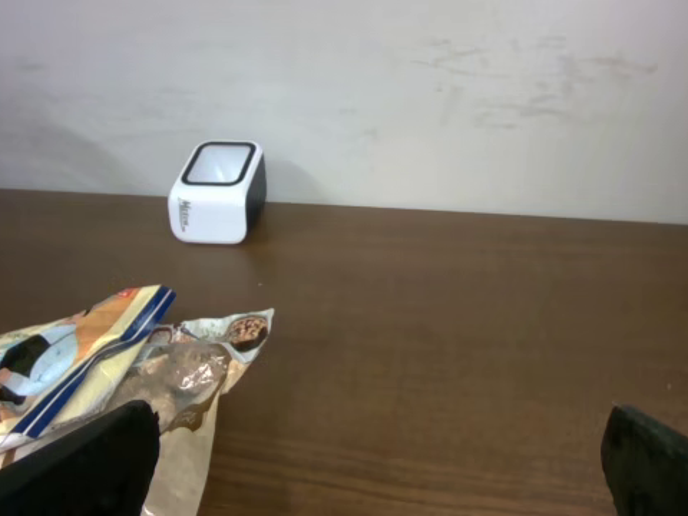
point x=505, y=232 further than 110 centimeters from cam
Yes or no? no
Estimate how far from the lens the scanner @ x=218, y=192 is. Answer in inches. roughly 20.8 inches
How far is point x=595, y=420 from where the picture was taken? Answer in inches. roughly 11.8 inches
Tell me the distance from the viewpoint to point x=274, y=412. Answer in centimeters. roughly 32.4 centimeters
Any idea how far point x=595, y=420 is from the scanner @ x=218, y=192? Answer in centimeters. roughly 42.3 centimeters
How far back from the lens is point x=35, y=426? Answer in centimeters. roughly 23.8 centimeters
